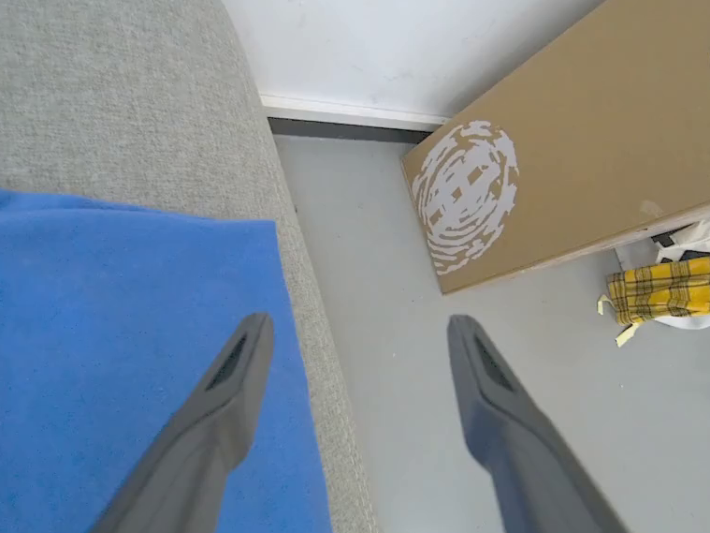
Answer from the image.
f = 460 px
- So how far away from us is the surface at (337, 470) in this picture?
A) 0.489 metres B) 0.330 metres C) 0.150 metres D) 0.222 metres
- D
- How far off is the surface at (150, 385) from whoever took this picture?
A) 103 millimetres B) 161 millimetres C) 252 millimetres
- B
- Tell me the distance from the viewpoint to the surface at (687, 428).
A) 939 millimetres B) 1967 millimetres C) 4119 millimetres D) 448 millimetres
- A
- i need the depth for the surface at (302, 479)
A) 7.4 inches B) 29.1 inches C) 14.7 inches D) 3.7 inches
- A
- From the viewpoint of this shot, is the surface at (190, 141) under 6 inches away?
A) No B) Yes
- A
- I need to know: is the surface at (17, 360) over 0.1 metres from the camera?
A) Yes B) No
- A
